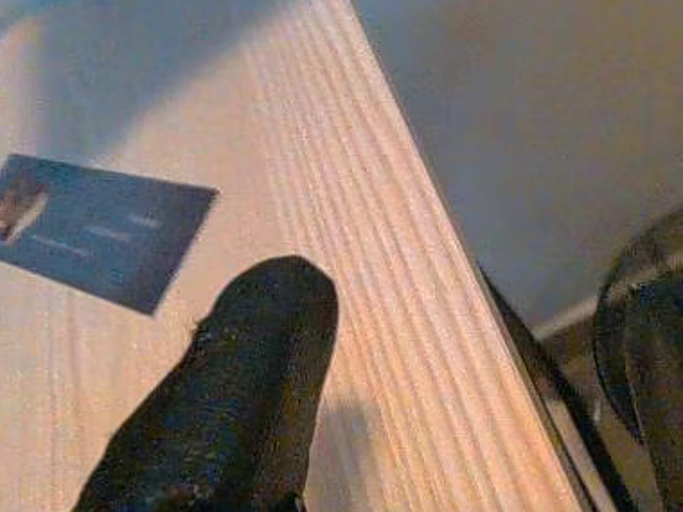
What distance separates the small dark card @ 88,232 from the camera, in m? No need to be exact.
About 0.27 m.
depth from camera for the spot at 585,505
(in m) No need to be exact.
About 0.14 m.
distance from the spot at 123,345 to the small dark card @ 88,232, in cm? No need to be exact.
About 6 cm.
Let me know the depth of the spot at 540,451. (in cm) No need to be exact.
About 15 cm.
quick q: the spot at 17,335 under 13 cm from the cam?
No.
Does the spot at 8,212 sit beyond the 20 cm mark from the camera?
Yes.
